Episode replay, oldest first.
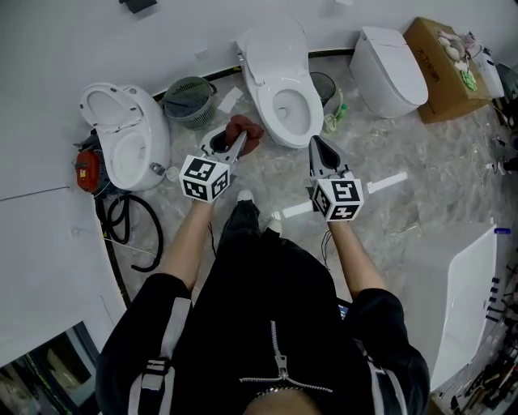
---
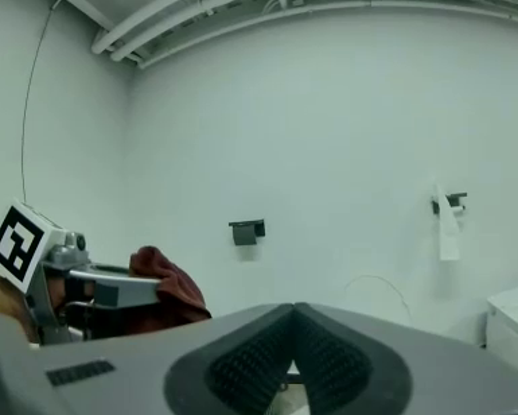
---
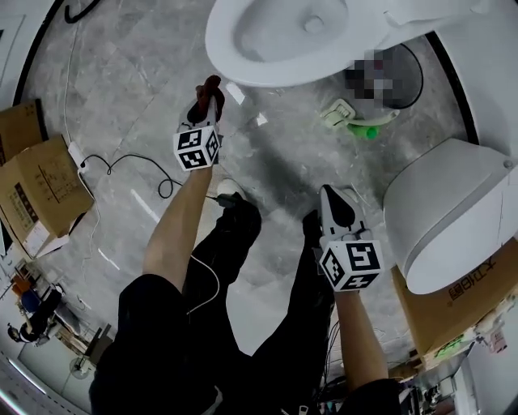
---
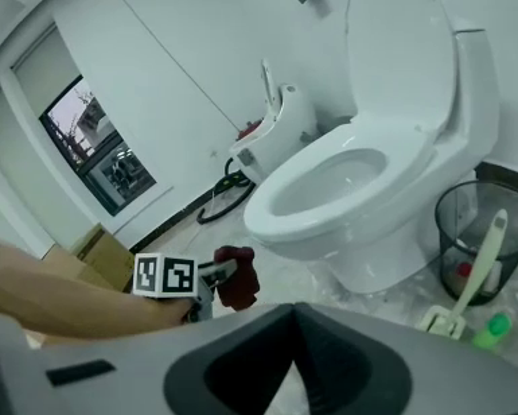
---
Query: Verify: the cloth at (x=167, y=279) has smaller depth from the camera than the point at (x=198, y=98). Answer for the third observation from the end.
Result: Yes
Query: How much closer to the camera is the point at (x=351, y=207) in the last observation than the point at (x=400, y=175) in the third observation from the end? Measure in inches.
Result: 24.5 inches
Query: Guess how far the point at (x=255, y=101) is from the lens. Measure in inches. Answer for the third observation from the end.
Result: ~47.7 inches
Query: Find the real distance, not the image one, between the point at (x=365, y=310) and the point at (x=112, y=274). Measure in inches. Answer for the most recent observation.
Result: ~71.4 inches
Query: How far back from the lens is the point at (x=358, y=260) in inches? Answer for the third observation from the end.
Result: ~39.5 inches
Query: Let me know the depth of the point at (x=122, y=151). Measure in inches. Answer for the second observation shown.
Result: ~62.4 inches
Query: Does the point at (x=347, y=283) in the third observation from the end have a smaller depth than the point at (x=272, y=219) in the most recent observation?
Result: No
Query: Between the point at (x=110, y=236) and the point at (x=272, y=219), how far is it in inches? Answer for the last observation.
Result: ~70.1 inches
